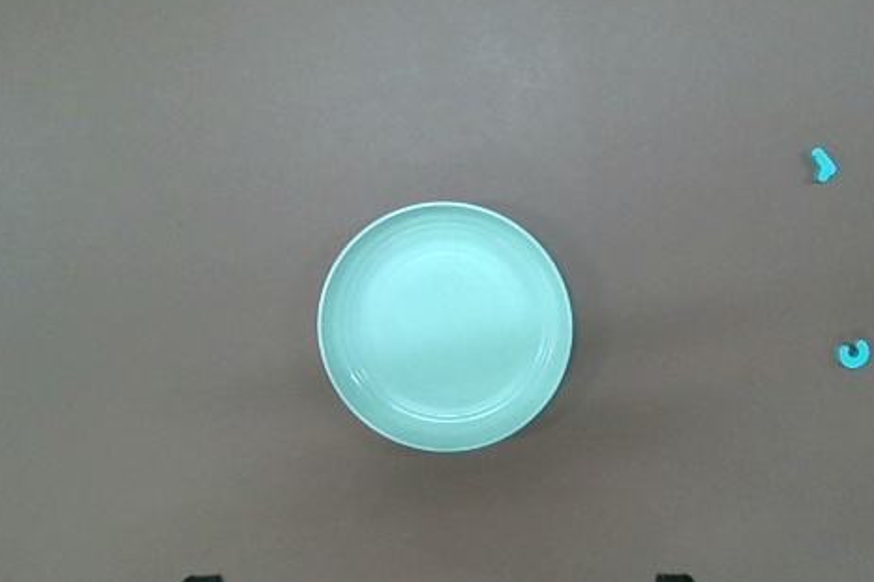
the green plate at pixel (447, 321) z distance from camera: 58.3 centimeters.
the green plate at pixel (447, 321) measured width: 19.6 centimeters.
